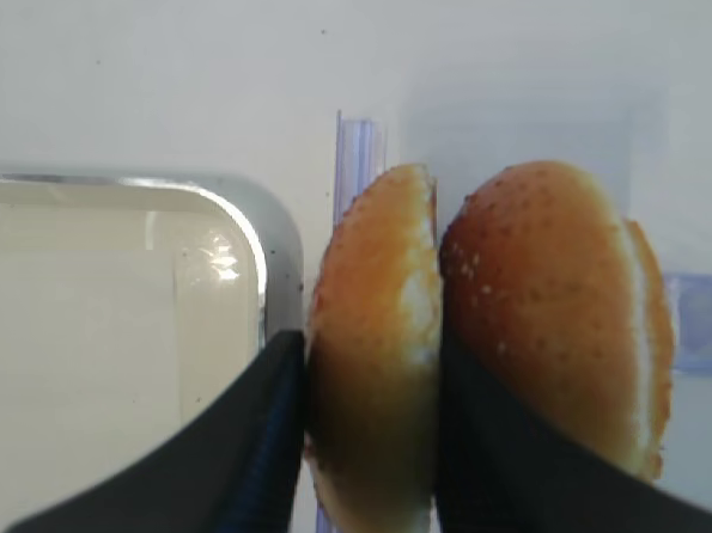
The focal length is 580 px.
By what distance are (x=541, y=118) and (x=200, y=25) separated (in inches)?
4.63

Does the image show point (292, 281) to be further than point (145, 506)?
Yes

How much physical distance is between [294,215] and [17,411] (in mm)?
122

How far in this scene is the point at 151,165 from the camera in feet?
0.664

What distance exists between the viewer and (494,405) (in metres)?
0.088

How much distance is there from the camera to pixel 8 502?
0.713 ft

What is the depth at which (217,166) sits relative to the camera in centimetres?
20.1

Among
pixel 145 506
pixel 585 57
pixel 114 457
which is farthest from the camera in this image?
pixel 114 457

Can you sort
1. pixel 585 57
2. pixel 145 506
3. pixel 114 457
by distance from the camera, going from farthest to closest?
1. pixel 114 457
2. pixel 585 57
3. pixel 145 506

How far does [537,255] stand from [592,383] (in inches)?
1.01

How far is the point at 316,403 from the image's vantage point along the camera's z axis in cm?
11.4

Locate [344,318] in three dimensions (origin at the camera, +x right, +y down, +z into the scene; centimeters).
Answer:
(-0.2, 1.0, 10.9)

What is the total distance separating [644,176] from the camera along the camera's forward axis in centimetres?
19.1

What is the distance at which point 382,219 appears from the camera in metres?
0.117

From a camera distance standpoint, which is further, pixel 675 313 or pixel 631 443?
pixel 675 313

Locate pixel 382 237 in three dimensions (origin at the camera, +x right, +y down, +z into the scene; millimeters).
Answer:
(5, -6, 113)

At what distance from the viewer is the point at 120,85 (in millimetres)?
199

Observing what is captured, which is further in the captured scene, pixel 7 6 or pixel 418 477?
pixel 7 6

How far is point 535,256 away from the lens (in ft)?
0.373

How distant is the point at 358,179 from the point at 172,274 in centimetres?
7.2

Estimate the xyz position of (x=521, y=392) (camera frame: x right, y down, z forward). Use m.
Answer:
(0.031, 0.024, 0.111)

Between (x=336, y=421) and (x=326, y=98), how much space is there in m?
0.122

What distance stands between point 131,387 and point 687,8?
0.224m
